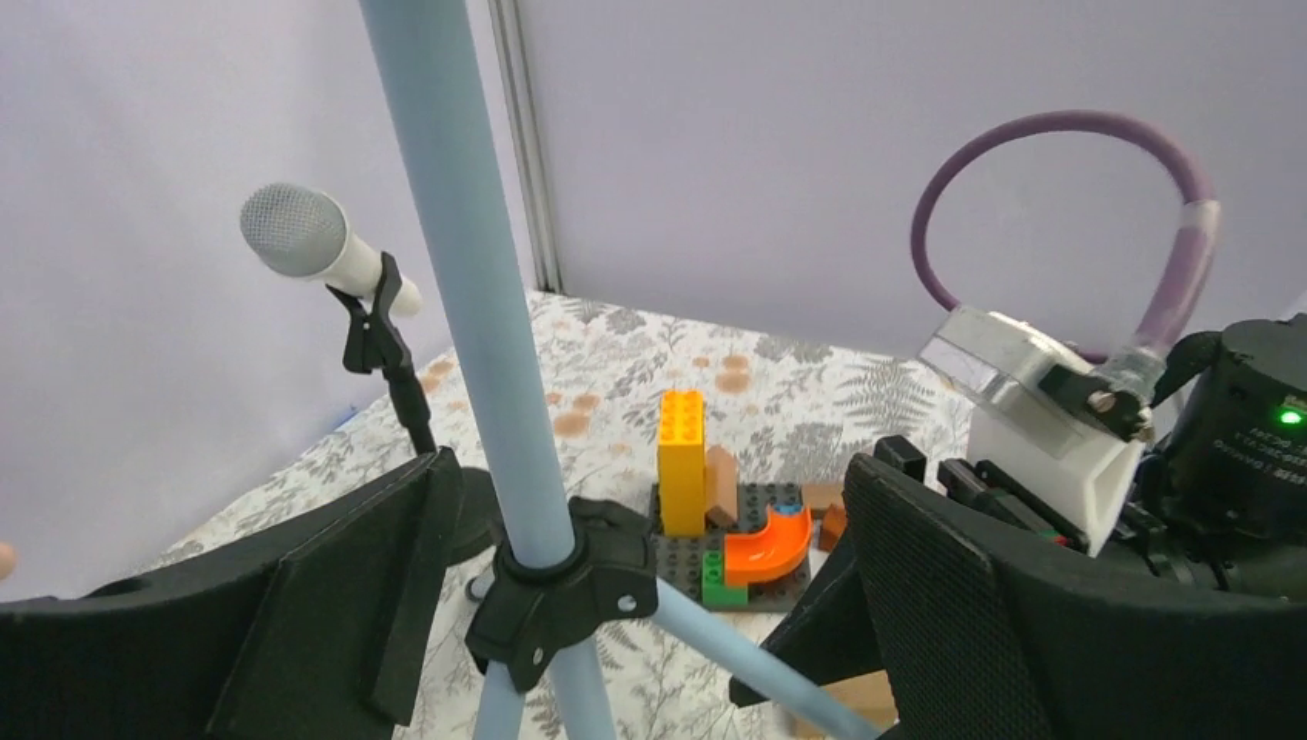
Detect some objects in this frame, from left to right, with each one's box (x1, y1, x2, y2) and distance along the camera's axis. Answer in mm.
1. silver microphone: [240, 183, 422, 316]; 333 mm
2. black microphone stand: [328, 253, 502, 564]; 438 mm
3. light blue tube frame: [361, 0, 879, 740]; 123 mm
4. yellow toy block: [658, 390, 707, 536]; 485 mm
5. green toy block: [701, 550, 749, 609]; 472 mm
6. brown toy block: [706, 446, 738, 529]; 552 mm
7. orange curved toy block: [724, 506, 812, 587]; 472 mm

